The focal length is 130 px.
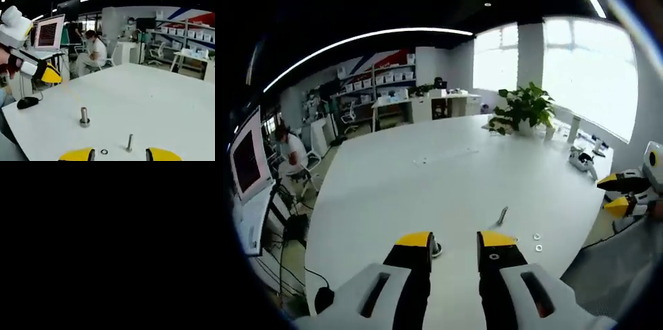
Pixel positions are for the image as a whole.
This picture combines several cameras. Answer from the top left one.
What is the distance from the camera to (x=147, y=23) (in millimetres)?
3809

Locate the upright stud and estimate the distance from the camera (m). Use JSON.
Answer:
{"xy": [84, 116], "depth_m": 0.412}

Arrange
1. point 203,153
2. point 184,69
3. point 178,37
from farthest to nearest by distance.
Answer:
1. point 178,37
2. point 184,69
3. point 203,153

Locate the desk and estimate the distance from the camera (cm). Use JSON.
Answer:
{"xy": [175, 110], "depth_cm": 51.5}

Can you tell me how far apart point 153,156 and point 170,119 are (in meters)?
0.437

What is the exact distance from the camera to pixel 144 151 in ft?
1.048

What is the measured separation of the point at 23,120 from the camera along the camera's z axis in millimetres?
423

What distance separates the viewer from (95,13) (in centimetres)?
630.5

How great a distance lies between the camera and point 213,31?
3.580 meters

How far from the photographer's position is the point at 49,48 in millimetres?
822

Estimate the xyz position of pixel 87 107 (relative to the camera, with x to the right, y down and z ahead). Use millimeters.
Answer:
(-81, 110, 539)

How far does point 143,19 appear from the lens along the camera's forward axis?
12.639ft

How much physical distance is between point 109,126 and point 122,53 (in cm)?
332.8

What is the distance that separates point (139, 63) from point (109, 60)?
1938 millimetres

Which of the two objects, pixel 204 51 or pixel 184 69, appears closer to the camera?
pixel 204 51

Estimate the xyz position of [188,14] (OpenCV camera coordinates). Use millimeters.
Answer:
(3219, -2784, 4241)

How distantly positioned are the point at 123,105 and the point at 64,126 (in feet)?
0.857

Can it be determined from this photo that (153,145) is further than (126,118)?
No

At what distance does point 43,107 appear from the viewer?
524mm
